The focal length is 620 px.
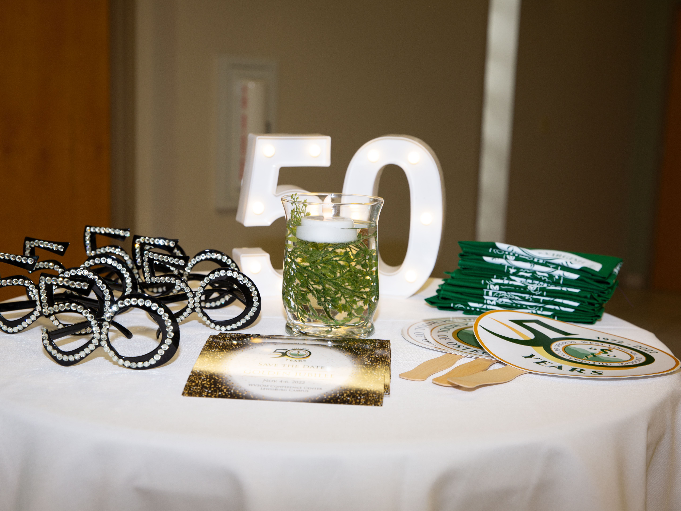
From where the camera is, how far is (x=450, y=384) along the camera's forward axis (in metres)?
0.78

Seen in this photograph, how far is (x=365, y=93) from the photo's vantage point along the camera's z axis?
314 cm

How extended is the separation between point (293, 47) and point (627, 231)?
151 inches

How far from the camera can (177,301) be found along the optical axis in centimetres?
107

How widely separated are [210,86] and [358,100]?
825mm

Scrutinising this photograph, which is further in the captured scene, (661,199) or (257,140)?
(661,199)

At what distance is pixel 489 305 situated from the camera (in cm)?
114

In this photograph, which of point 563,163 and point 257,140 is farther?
point 563,163

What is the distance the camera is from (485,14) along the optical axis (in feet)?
11.7

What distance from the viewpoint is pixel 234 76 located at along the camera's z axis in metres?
2.64

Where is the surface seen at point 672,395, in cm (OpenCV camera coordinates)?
(43, 18, 82)

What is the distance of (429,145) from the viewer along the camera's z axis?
355 centimetres

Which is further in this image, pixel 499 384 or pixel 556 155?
pixel 556 155

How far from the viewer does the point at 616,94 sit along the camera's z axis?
5038mm

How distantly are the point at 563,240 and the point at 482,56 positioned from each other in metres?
1.78

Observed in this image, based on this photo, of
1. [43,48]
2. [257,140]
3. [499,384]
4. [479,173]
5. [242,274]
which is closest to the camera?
[499,384]

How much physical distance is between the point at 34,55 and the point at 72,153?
0.40 m

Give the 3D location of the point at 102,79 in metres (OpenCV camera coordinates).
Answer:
(-1.00, -0.74, 2.61)

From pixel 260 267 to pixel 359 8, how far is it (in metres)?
2.21

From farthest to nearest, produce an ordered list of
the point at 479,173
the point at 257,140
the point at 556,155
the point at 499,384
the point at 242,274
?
the point at 556,155 > the point at 479,173 > the point at 257,140 > the point at 242,274 > the point at 499,384

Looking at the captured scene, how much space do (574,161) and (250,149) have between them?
13.3 ft

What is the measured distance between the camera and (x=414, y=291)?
125 cm

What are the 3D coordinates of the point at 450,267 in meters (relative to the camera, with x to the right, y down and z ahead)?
(0.65, 0.07, 3.70)
